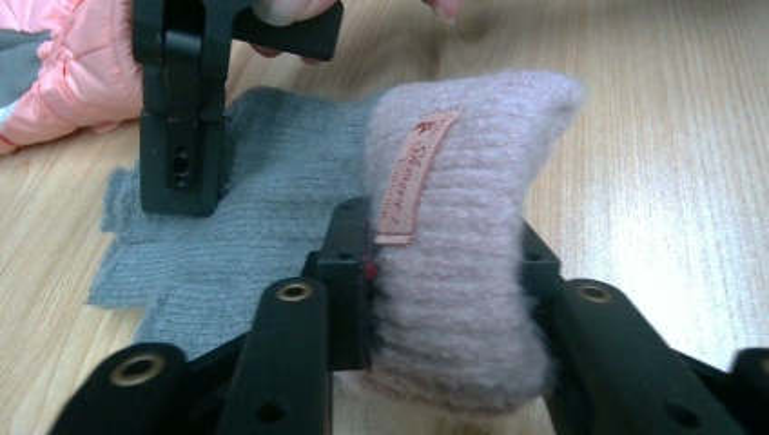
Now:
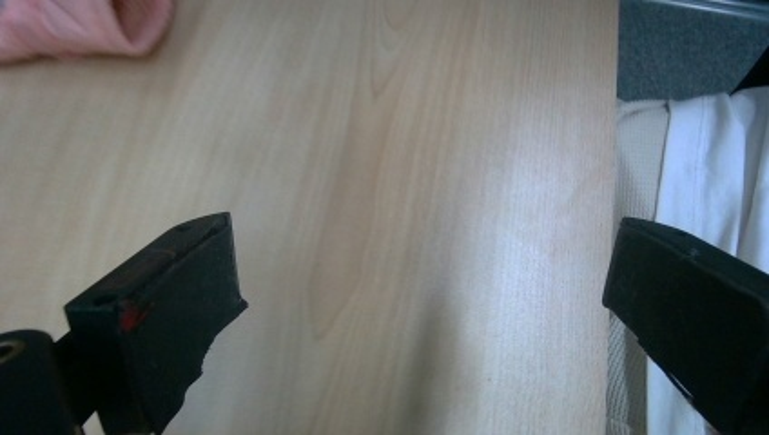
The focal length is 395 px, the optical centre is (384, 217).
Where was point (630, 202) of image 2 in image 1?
out of view
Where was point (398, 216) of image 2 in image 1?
hidden
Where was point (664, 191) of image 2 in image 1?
out of view
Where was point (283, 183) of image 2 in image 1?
hidden
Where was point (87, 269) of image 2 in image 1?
[72, 380]
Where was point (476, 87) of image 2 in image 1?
[605, 95]
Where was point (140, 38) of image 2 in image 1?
hidden
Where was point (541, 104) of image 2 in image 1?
[723, 102]
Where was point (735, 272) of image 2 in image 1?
on the gripper
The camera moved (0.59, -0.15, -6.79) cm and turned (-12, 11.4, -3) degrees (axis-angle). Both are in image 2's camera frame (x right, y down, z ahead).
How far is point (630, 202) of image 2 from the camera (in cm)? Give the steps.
In image 1: out of view, so can't triangulate
Estimated depth ≈ 20.1 cm
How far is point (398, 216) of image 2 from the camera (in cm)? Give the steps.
In image 1: hidden, so can't triangulate
Estimated depth ≈ 19.2 cm
